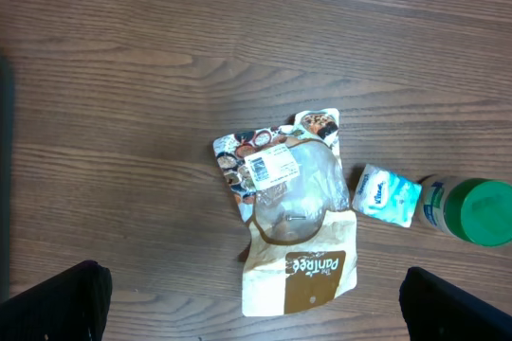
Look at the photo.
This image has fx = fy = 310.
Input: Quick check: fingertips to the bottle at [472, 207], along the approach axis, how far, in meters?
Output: I'd say 0.177 m.
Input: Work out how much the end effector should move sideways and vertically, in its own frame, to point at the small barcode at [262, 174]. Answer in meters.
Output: It's 0.009 m to the right and 0.070 m down in the gripper's frame.
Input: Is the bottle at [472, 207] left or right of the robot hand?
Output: Should be right.
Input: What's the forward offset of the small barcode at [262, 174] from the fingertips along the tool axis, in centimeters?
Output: Looks like 21.1 cm.
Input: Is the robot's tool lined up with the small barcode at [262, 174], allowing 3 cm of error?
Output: nope
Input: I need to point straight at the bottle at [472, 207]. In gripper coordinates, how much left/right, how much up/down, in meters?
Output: To line the gripper up with the bottle at [472, 207] in its own frame, it should move 0.211 m to the right and 0.088 m down.
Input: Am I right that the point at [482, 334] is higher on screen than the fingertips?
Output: Nope.
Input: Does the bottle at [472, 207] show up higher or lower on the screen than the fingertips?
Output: The bottle at [472, 207] is higher in the image.
